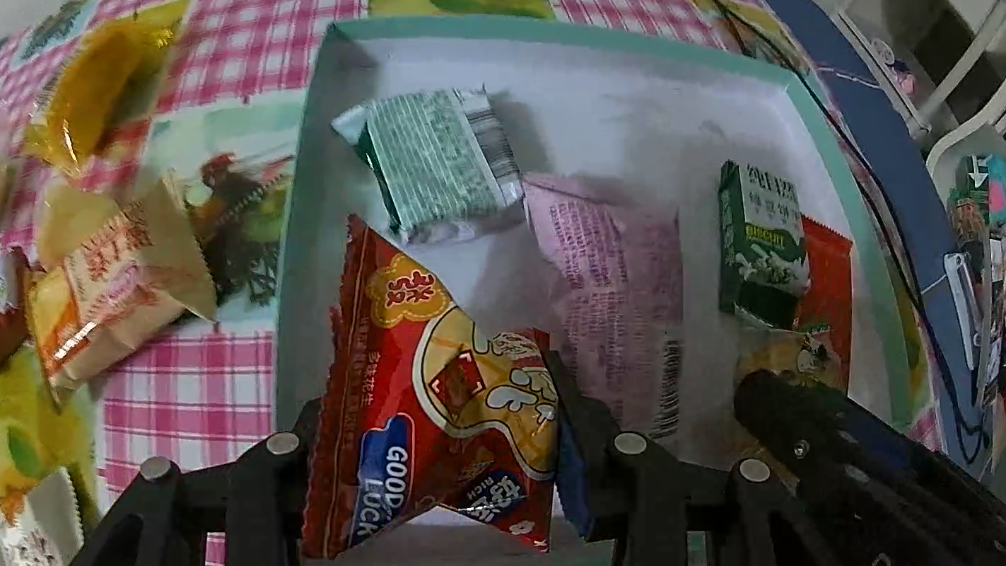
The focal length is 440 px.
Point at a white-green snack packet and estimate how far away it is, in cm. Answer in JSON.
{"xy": [435, 149], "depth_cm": 15.3}
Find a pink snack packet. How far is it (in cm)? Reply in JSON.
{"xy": [616, 258], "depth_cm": 12.3}
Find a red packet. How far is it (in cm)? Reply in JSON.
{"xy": [435, 412], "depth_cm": 7.6}
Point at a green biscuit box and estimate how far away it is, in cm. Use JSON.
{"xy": [765, 274], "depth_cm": 14.2}
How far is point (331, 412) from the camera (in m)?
0.07
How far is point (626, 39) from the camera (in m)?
0.20
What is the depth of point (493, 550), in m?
0.12
